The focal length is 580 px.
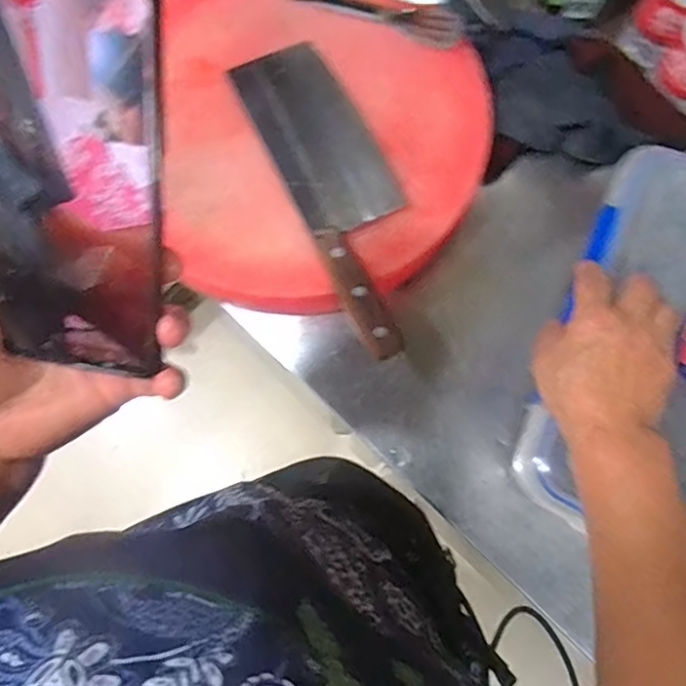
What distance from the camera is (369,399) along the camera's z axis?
0.537 m

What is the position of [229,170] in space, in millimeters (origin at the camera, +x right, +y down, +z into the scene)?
(-104, -159, 534)

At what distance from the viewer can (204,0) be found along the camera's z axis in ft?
1.906

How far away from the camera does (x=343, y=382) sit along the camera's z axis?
1.786 ft

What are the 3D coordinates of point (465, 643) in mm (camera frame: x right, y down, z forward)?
(95, 231, 445)

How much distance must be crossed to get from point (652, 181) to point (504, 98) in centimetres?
19.8

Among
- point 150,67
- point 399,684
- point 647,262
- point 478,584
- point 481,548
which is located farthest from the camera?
point 478,584

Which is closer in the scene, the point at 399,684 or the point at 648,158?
the point at 399,684

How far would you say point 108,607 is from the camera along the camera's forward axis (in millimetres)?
199

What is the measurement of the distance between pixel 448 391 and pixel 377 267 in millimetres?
136

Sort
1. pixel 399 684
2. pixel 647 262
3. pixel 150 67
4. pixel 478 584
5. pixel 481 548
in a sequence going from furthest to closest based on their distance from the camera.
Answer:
pixel 478 584 → pixel 481 548 → pixel 647 262 → pixel 399 684 → pixel 150 67

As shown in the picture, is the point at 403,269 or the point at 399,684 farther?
the point at 403,269

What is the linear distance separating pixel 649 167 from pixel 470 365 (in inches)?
8.83

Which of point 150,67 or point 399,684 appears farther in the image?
point 399,684

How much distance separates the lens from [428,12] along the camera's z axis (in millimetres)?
565

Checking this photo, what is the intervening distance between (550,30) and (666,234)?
0.306m

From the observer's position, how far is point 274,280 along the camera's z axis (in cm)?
49.9

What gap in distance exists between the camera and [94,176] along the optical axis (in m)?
0.233

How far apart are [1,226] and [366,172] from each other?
336mm

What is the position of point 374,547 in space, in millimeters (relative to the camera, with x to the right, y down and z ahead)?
(21, 134, 379)

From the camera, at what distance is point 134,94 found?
21.7 cm

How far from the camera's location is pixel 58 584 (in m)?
0.204

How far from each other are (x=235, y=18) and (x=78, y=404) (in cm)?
45.7
